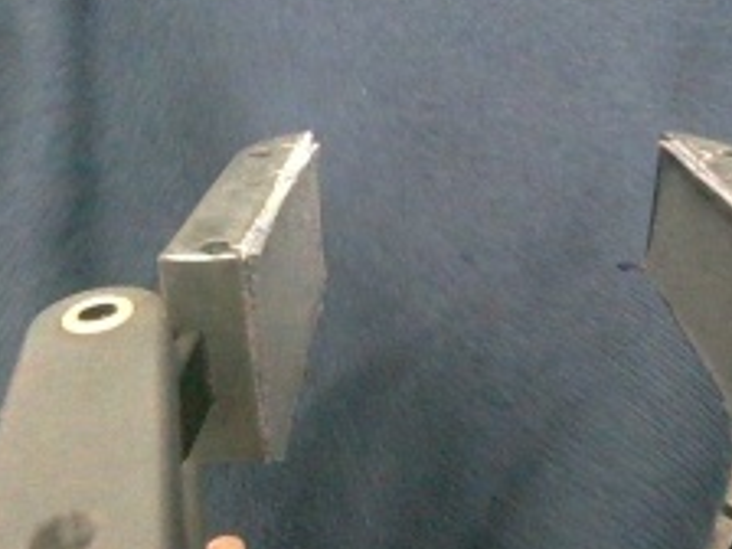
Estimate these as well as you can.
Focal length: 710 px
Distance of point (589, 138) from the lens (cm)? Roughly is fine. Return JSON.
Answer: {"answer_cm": 21}
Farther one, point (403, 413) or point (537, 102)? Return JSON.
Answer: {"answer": "point (537, 102)"}
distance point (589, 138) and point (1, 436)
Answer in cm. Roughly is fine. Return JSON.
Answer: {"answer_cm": 18}
